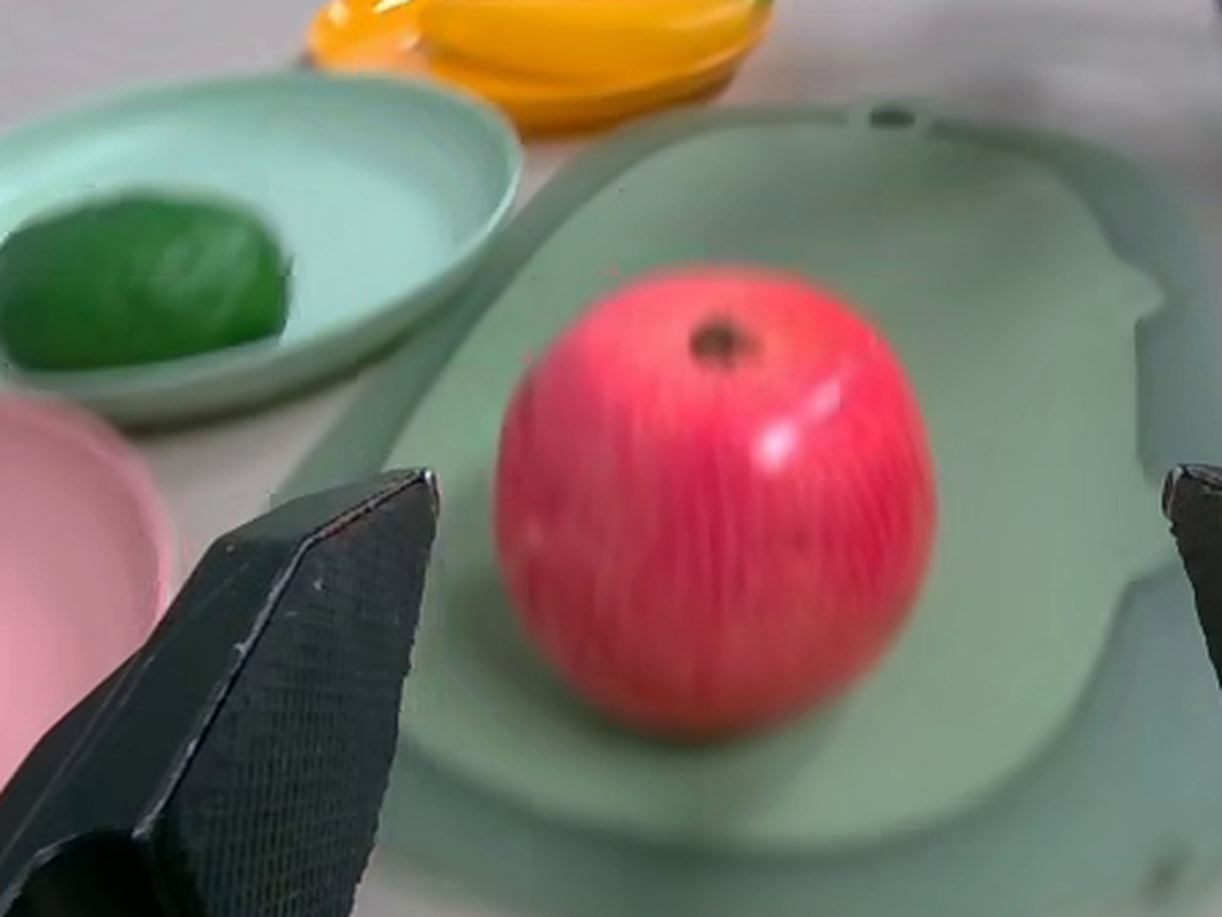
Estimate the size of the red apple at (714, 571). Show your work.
Actual size ≈ 7.8 cm
Endpoints: (714, 271), (714, 735)
Apparent size = 735 − 271 = 464 px
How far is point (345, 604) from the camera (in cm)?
8.0
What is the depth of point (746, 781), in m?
0.18
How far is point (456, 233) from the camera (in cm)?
32.5
